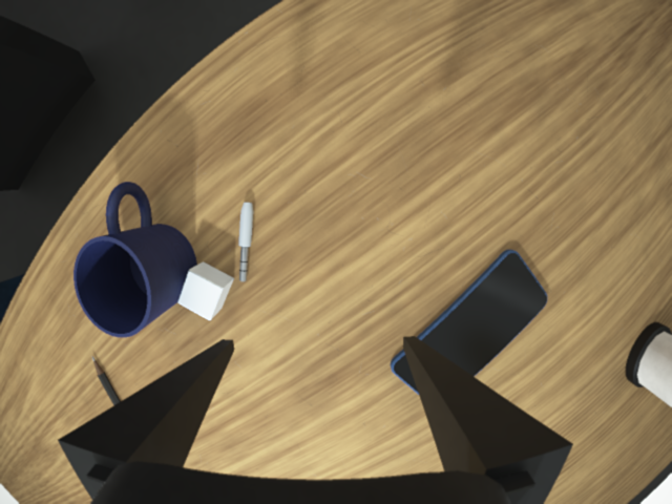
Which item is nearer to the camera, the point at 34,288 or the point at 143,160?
the point at 143,160

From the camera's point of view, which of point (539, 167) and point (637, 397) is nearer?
point (539, 167)

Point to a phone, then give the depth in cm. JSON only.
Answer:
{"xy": [482, 317], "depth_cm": 26.8}

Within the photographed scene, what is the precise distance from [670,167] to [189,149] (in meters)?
0.537

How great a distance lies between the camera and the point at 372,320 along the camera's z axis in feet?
0.907

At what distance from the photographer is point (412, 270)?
269 mm

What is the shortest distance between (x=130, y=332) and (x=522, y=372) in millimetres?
355

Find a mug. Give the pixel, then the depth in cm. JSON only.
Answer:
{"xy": [119, 275], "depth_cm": 24.5}

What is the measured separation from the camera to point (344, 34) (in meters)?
0.233

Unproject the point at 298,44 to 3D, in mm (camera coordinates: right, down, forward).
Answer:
(-31, -171, 234)

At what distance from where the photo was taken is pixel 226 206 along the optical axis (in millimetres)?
259

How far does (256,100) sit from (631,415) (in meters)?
0.635

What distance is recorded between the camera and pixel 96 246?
196mm

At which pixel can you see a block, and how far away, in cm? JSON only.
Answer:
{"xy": [205, 290], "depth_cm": 23.9}

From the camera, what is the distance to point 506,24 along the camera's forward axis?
22.7cm

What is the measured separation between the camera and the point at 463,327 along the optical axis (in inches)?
10.61

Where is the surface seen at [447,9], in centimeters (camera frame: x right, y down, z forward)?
(9.9, -21.5, 22.7)

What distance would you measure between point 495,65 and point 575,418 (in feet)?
1.369

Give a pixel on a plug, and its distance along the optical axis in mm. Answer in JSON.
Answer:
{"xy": [245, 237], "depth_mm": 253}

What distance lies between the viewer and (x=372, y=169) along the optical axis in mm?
254
